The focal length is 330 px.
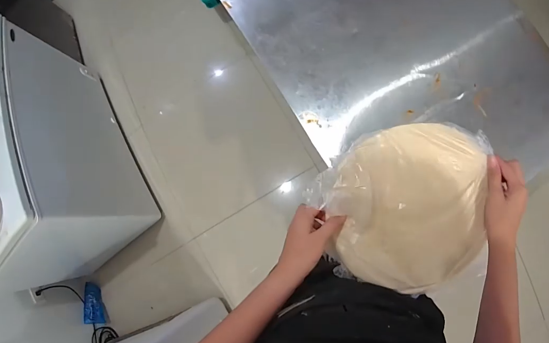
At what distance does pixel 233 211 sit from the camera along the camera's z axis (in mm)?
1410

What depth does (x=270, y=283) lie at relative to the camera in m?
0.385

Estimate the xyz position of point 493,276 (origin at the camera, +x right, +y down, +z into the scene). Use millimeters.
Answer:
(271, 129, 323)

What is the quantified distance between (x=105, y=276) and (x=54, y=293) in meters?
0.300

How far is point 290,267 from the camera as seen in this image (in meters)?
0.390

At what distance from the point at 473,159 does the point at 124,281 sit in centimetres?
156.1

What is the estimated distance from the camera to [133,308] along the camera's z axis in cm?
140.3

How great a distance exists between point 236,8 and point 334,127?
0.347 metres

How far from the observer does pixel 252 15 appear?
0.631 m

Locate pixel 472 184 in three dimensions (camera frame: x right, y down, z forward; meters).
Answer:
(0.264, 0.014, 0.379)

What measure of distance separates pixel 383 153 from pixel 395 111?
0.649ft

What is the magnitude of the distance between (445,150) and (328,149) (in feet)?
0.747

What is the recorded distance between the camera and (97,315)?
4.549 feet

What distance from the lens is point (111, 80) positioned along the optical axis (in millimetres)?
1582

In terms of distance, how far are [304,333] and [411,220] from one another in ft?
0.672

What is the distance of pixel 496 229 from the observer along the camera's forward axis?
0.330 m

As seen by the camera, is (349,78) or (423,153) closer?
(423,153)

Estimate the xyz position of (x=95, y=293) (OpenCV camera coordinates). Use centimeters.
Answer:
(-95.4, 61.1, 143.0)

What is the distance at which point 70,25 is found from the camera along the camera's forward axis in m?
1.562
